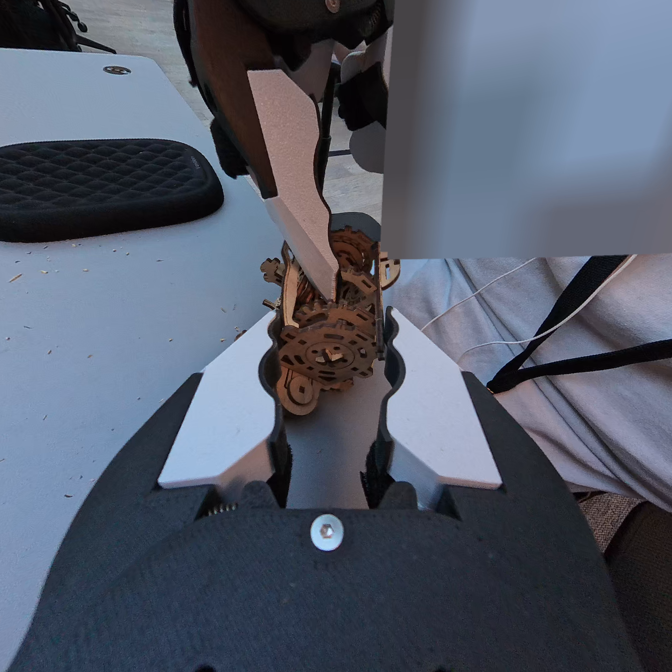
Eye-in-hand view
Of the spot at (267, 76) and the spot at (634, 276), the one with the larger depth is the spot at (634, 276).
The distance between the camera and the spot at (656, 417) comes out to 17.3 cm.
Relative to the camera, the spot at (138, 180) is deeper than the spot at (317, 184) by 12.1 cm.
As the crow flies, the spot at (656, 417) to the spot at (634, 276) is 8.8 cm.
Of the spot at (367, 294) and the spot at (290, 139), the one sitting further away is the spot at (367, 294).
